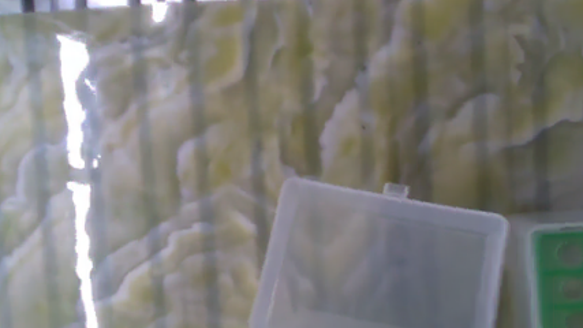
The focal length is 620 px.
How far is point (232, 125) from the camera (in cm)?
43.7
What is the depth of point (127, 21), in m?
0.44
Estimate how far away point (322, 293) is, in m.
0.44
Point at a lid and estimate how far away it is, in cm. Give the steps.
Pixel: (384, 261)
Endpoints: (268, 249), (497, 295)
Size in the image = sqrt((497 - 268)**2 + (295 - 249)**2) = 234 px
Physical size ~ 16.5 cm
Depth = focal length * physical size / size in the image = 620 * 16.5 / 234 = 43.7 cm
